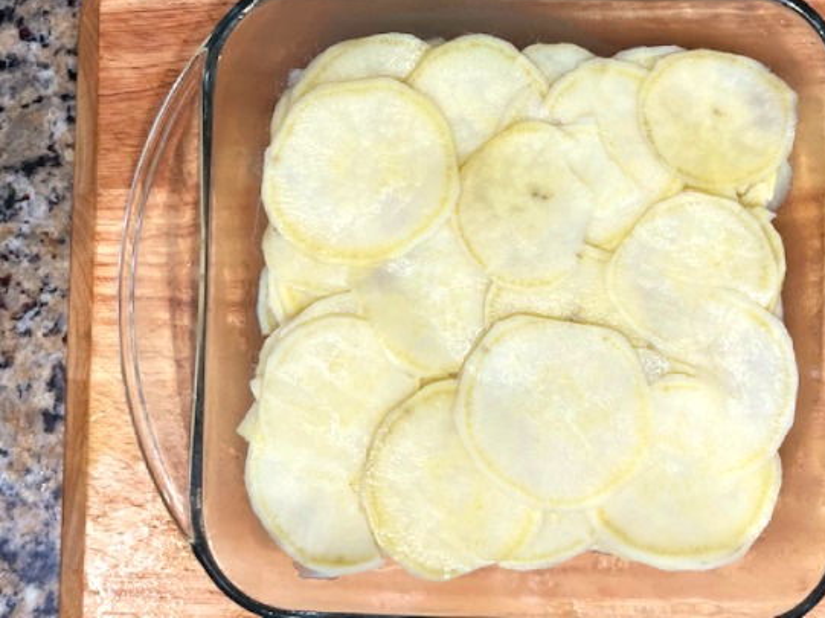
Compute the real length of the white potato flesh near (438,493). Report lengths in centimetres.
Around 5.7 centimetres, longest side.
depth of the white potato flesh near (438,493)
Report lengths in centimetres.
Around 53.1 centimetres.
